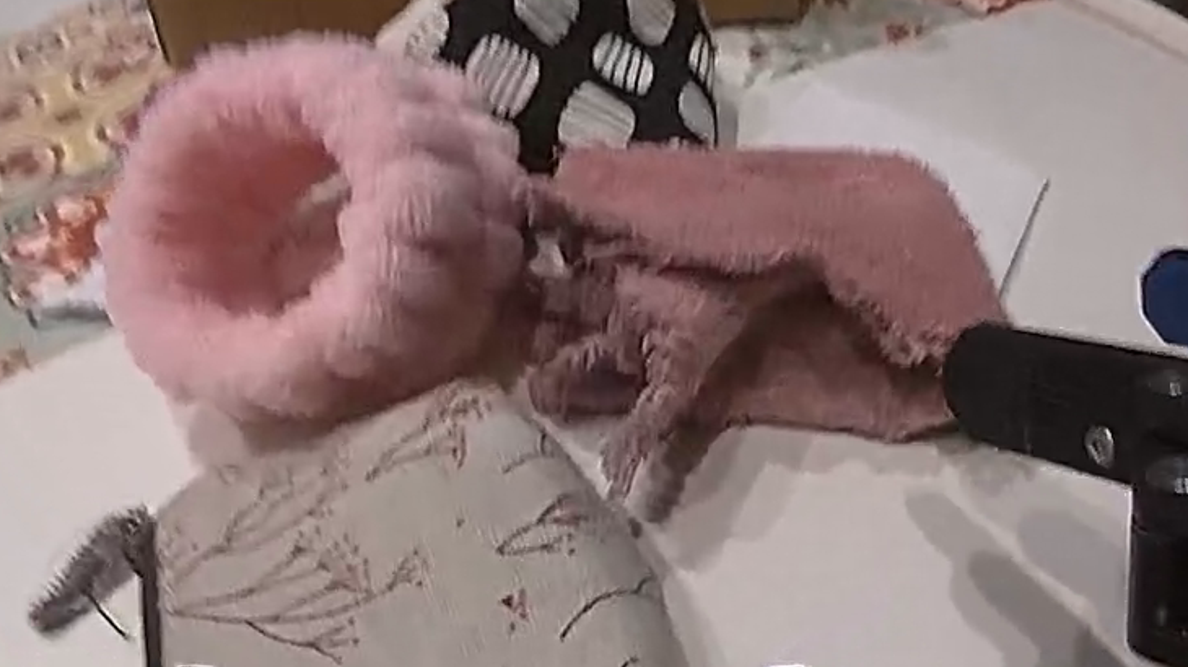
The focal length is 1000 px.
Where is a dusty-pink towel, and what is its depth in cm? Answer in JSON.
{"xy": [729, 283], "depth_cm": 16.8}
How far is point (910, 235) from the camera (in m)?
0.179
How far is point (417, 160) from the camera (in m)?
0.161
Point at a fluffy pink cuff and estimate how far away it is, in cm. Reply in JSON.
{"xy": [332, 290], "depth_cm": 16.4}
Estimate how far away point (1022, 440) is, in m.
0.124
